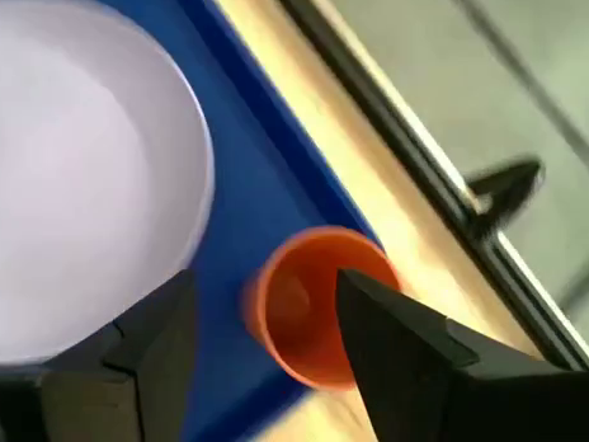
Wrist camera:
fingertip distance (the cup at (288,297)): 212 millimetres
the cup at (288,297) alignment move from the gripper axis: right 31 millimetres; down 113 millimetres
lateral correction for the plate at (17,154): left 165 millimetres
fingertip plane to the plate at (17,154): 195 millimetres
